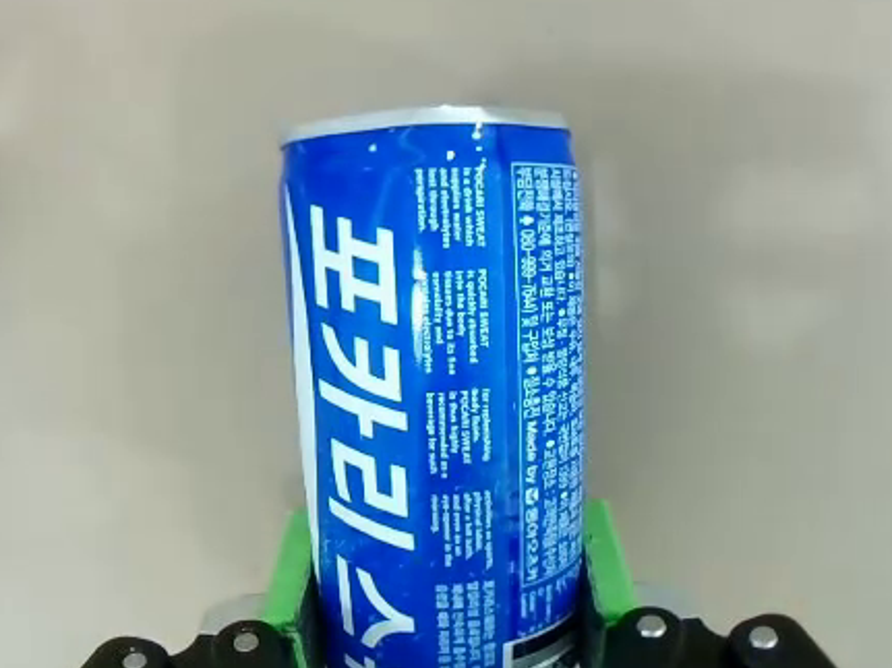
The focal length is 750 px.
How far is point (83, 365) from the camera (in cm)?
18.0
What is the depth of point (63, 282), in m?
0.17
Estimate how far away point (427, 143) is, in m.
0.10
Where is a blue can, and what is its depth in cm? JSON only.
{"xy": [437, 447], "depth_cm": 10.1}
